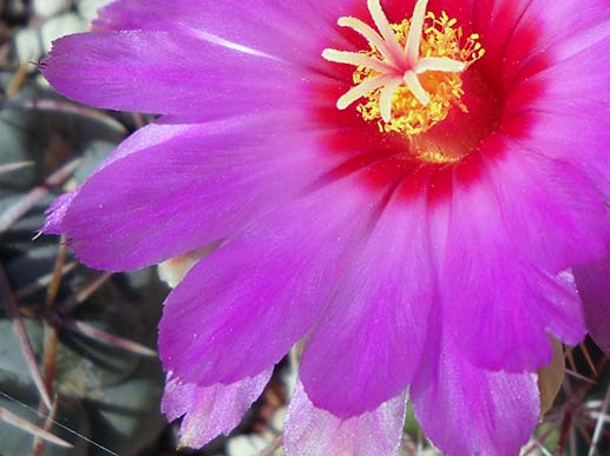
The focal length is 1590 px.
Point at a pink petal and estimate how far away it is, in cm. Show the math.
Location: (169, 76)
Edges: (44, 64), (306, 87)
Apparent size = sqrt((306 - 44)**2 + (87 - 64)**2) = 263 px
Actual size ~ 2.4 cm
Depth = focal length * actual size / apparent size = 1590 * 2.4 / 263 = 14.5 cm
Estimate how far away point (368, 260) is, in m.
0.143
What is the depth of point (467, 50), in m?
0.164
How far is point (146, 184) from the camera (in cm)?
13.9
